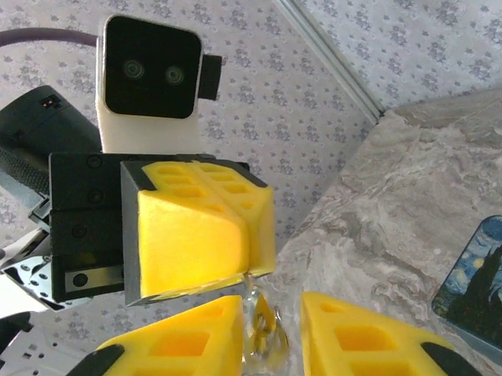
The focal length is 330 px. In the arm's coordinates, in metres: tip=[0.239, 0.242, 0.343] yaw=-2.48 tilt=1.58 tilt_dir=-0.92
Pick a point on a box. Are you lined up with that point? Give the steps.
Box: pixel (493, 278)
Where the gripper would land, going straight down: (272, 309)
Gap right in the picture ≈ 0.064 m
Gap up in the picture ≈ 0.172 m
Picture right, in the arm's axes = (cos(yaw), sin(yaw)) = (cos(-2.48), sin(-2.48)) = (-0.789, -0.614)
Picture up, in the arm's axes = (-sin(yaw), cos(yaw)) = (0.614, -0.789)
Move = gap right * picture right + gap up * picture up = 0.064 * (-0.789, -0.614) + 0.172 * (0.614, -0.789) = (0.055, -0.175) m
Target = tip + move = (0.239, 0.242) + (0.055, -0.175) = (0.294, 0.067) m
Length of the move = sqrt(0.055^2 + (-0.175)^2) = 0.183 m
Lined up (within 0.02 m)? 0.183 >= 0.02, so no
